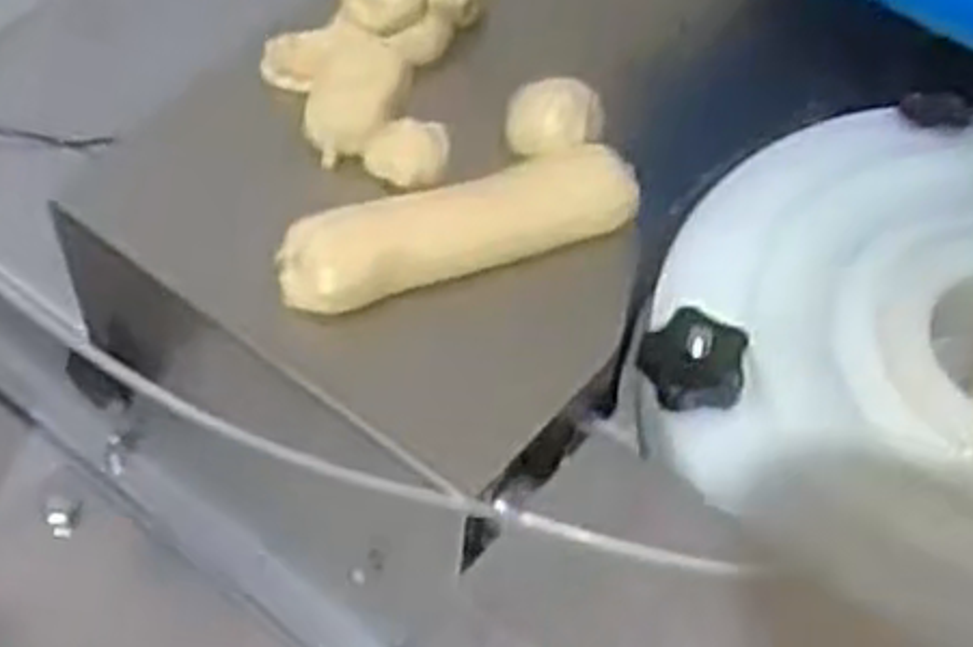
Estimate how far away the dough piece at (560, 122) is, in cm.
60.1
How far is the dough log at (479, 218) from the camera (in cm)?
56.5
